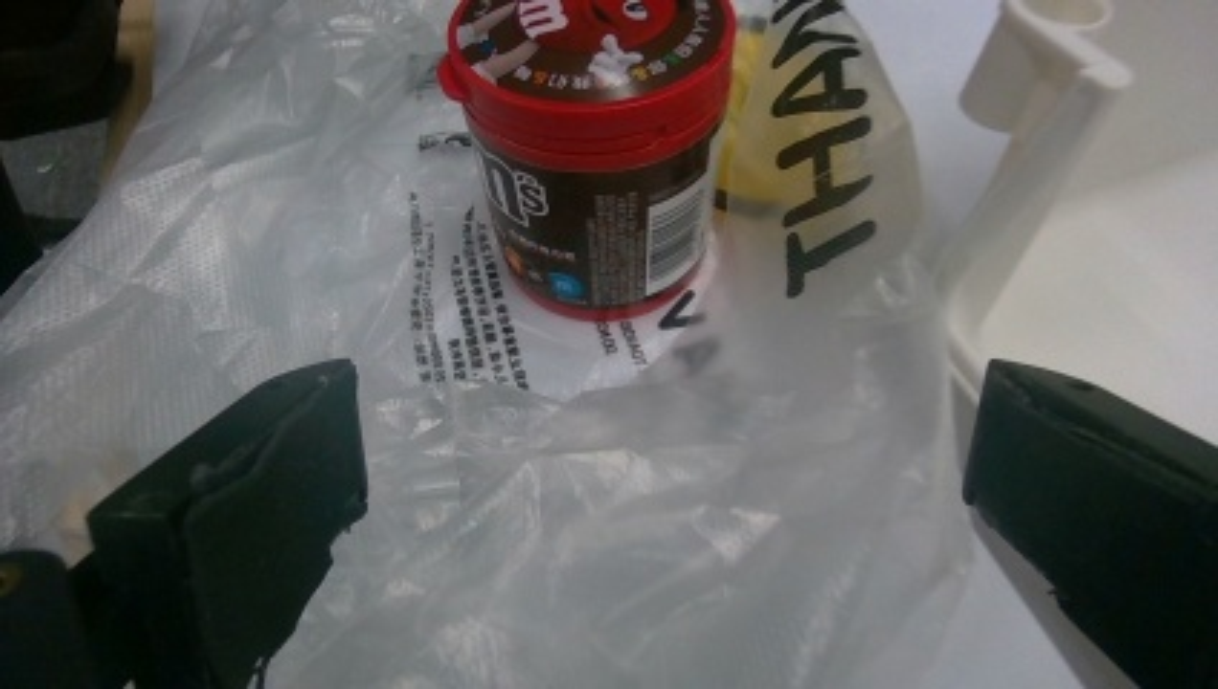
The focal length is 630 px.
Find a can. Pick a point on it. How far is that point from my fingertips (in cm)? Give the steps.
Where the fingertips would meet: pixel (657, 380), depth ≈ 11.2 cm
Can: pixel (590, 78), depth ≈ 12.3 cm
Forward = object depth - fingertip depth = 12.3 - 11.2 = 1.1 cm
Right of the fingertips ≈ -1.2 cm
Down from the fingertips ≈ -5.9 cm
Straight-line distance = √(forward² + right² + down²) = √(1.1² + (-1.2)² + (-5.9)²) = 6.1 cm
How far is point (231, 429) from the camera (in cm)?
6.8
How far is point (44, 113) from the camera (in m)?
0.245
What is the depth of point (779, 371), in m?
0.151
